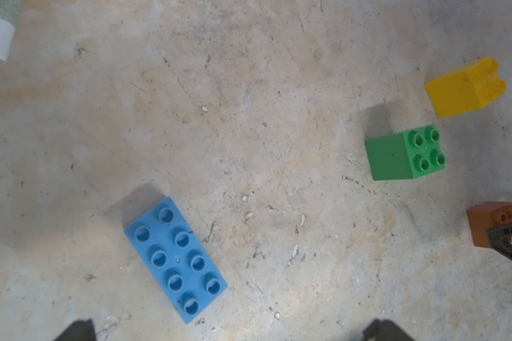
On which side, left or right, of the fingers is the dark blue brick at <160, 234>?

Left

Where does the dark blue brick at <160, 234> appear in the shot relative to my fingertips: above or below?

Above

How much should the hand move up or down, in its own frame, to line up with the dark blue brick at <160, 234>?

Down by 3.7 cm

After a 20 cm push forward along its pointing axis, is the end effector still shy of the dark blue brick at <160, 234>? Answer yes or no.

No

